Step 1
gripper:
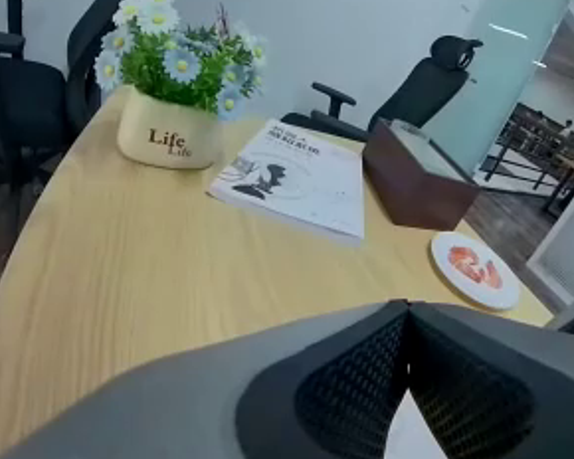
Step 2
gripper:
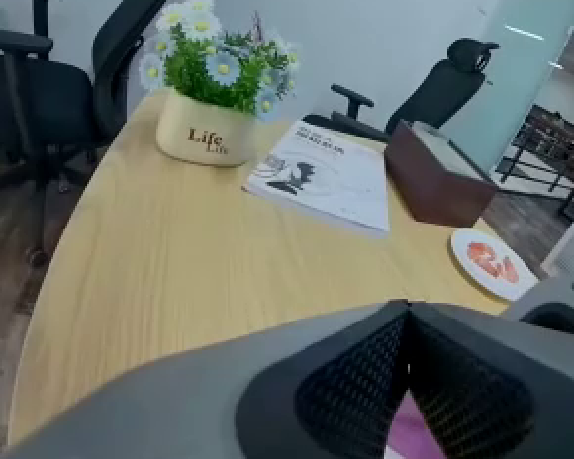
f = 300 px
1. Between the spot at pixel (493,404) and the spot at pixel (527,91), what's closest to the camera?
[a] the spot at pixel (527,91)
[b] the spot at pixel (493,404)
b
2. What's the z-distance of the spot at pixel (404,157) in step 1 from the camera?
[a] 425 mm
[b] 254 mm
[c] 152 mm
a
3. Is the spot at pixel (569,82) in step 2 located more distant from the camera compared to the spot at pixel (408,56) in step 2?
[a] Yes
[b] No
a
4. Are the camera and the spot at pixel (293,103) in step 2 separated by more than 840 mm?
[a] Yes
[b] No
a
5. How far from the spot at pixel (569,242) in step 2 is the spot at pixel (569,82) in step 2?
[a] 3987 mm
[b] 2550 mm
b
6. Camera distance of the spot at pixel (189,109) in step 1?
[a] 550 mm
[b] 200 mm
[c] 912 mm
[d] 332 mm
d
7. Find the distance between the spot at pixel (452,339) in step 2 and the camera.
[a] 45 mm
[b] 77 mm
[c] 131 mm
b
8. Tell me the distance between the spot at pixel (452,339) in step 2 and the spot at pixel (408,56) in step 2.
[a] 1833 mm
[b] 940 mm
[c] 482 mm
a
